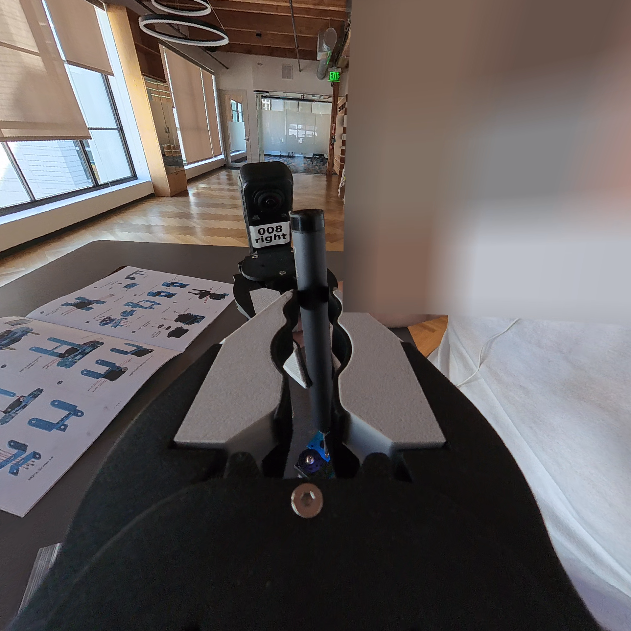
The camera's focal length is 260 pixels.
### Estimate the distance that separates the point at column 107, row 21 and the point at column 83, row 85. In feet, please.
Around 3.7 ft.

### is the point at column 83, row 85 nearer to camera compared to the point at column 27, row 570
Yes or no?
No.

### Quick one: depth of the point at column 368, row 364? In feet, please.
Around 0.3 ft.

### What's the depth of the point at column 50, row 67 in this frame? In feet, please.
Around 11.1 ft.

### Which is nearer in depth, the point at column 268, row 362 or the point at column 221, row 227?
The point at column 268, row 362.

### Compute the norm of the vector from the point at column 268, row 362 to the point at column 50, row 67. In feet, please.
Around 18.7 ft.

